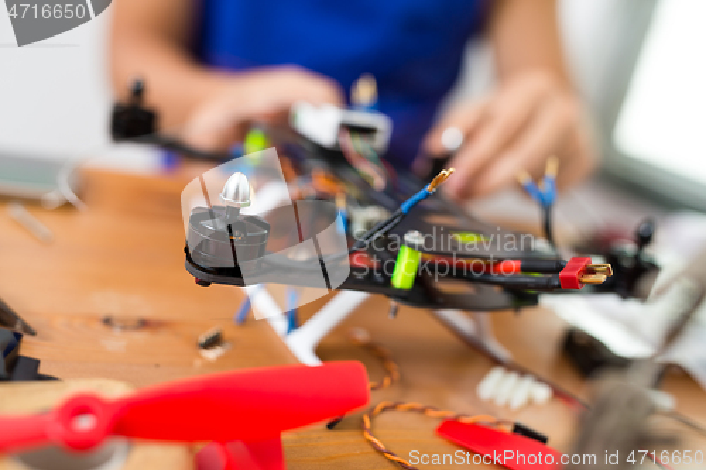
**Question:** How long would the propeller blade seen at <243, 404> be if I held it up to a ruler?
Options: 4.6cm | 6.6cm
**Answer:** 6.6cm

**Question:** What's the distance between the black wire seen at <516, 281> and the propeller blade seen at <243, 404>?
Options: 10.2cm | 5.1cm
**Answer:** 10.2cm

**Question:** will need to grip the black wire seen at <516, 281>, how wide is it
Use cm.
**Answer:** 0.4cm

**Question:** distance camera the propeller blade seen at <243, 404>
Options: 16.8cm | 78.8cm | 7.8cm | 36.4cm
**Answer:** 16.8cm

**Question:** Estimate the camera's range to the wire bundle seen at <544, 192>.
Options: 53.0cm | 96.4cm | 29.1cm
**Answer:** 29.1cm

**Question:** The wire bundle seen at <544, 192>: how wide in cm?
**Answer:** 1.2cm

**Question:** Quick one: is the propeller blade seen at <243, 404> under 3cm wide?
Options: Yes | No
**Answer:** Yes

